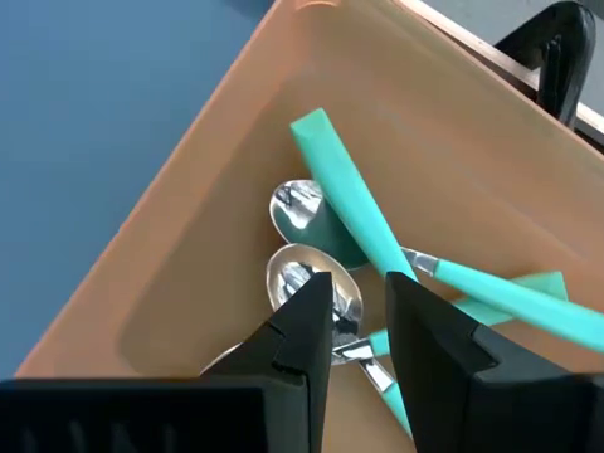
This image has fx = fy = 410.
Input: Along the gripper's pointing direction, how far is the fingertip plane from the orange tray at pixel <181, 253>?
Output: 2.9 inches
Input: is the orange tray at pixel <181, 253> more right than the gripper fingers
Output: no
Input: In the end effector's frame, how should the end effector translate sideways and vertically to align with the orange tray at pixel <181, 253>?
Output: left 3.0 inches, then down 0.8 inches
